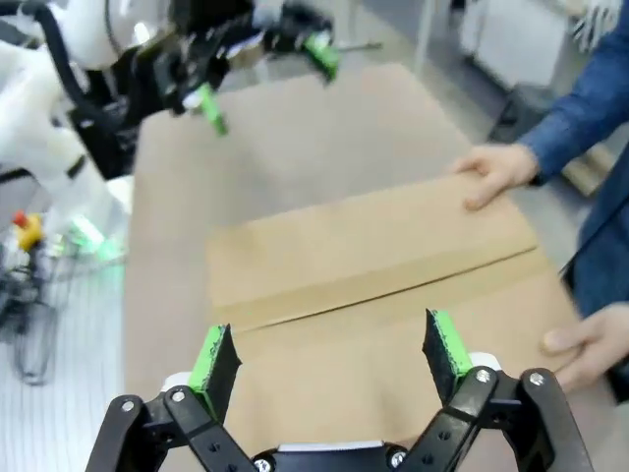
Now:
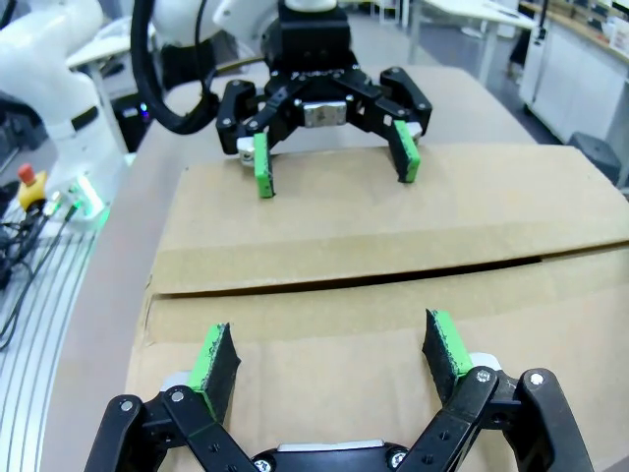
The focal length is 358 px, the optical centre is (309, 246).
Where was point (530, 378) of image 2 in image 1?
on the gripper
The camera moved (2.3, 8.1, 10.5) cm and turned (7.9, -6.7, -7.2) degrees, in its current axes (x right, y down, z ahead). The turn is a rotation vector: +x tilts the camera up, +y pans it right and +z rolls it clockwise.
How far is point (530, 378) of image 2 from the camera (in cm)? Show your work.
Same point in image 1: it moves with the camera, so can't triangulate
Depth by eye ≈ 8.6 cm
